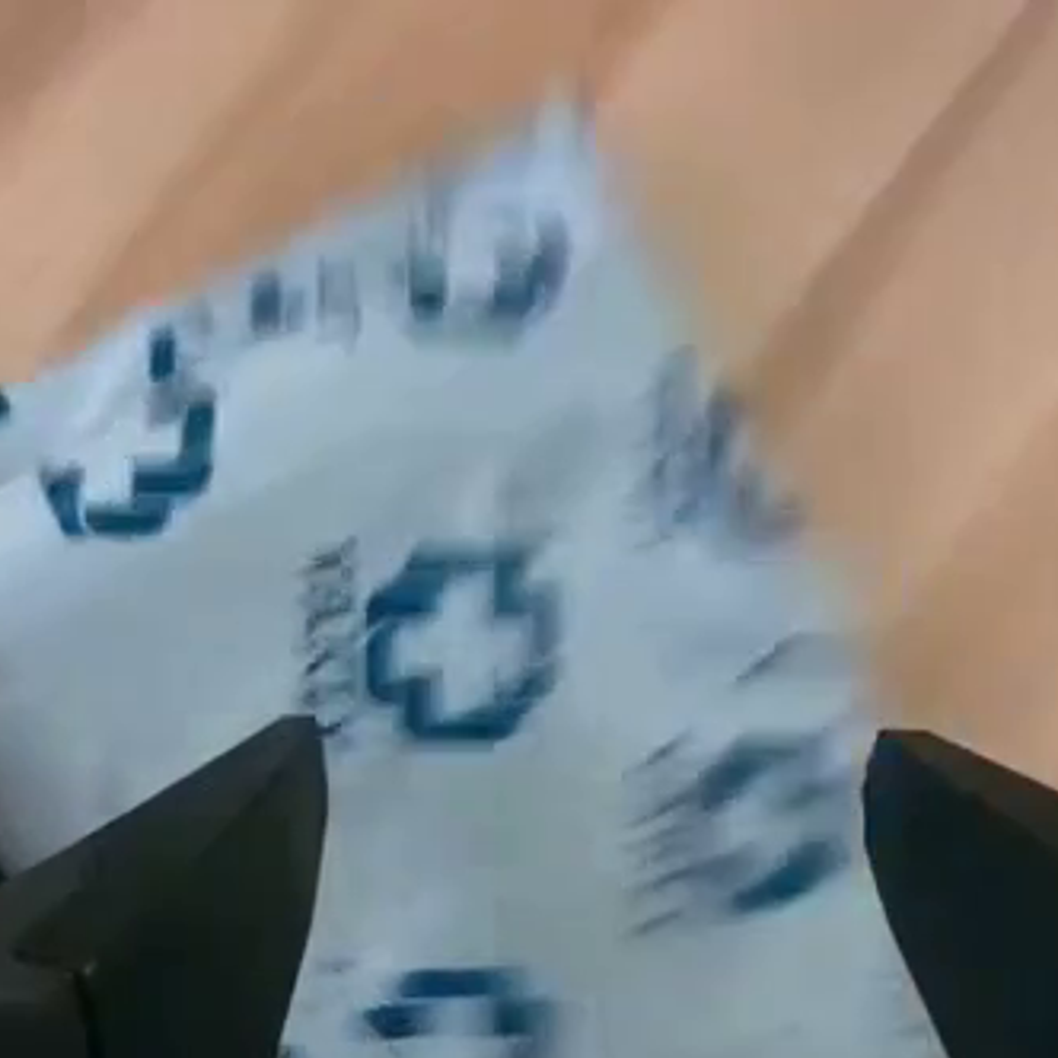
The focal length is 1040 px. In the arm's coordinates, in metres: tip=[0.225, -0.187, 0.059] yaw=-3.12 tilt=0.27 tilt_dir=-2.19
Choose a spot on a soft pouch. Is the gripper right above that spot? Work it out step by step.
Soft pouch: pixel (428, 667)
Spot straight below the gripper: (516, 663)
Error right in the picture ~ -0.013 m
Error up in the picture ~ -0.001 m
Picture right, in the arm's axes = (cos(yaw), sin(yaw)) = (cos(-3.12), sin(-3.12)) = (-1.000, -0.022)
Picture up, in the arm's axes = (-sin(yaw), cos(yaw)) = (0.022, -1.000)
Move = error right * picture right + error up * picture up = -0.013 * (-1.000, -0.022) + (-0.001) * (0.022, -1.000) = (0.013, 0.001) m
Target = tip + move = (0.225, -0.187) + (0.013, 0.001) = (0.238, -0.186) m
Distance to move = sqrt(0.013**2 + 0.001**2) = 0.013 m
Lined up (within 0.02 m)? 0.013 < 0.02, so yes
